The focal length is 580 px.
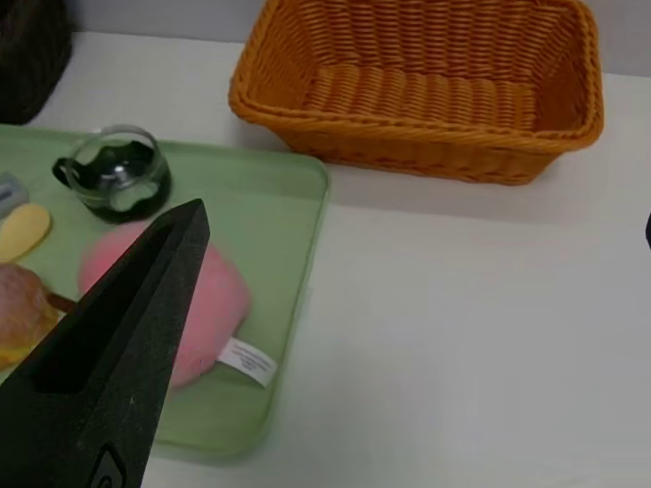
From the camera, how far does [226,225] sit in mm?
492

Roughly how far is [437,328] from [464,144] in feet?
0.45

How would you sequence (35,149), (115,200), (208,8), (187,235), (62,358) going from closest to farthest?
(62,358) < (187,235) < (115,200) < (35,149) < (208,8)

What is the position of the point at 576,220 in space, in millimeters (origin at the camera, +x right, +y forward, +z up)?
(210, 465, 20)

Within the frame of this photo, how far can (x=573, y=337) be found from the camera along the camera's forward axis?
408 millimetres

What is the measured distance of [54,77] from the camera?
61.3 centimetres

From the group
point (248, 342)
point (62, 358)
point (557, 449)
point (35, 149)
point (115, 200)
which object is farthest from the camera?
point (35, 149)

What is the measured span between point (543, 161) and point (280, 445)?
11.36 inches

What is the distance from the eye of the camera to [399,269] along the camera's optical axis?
17.93 inches

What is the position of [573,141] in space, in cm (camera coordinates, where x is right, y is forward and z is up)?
(18.0, 40.3, 7.4)

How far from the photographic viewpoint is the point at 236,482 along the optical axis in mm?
379

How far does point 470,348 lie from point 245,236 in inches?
7.96

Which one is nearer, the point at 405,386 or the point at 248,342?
the point at 405,386

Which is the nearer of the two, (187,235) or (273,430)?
(187,235)

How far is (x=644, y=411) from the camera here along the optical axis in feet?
1.23

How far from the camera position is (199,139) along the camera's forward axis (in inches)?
21.77

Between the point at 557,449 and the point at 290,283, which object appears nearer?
the point at 557,449

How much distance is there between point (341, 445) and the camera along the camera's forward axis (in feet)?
1.26

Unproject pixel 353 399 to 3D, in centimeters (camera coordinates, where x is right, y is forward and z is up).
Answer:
(2.0, 40.1, -10.8)

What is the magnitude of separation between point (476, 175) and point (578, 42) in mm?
142

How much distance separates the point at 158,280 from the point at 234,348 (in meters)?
0.32

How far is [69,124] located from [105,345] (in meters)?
0.55

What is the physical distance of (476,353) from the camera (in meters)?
0.41
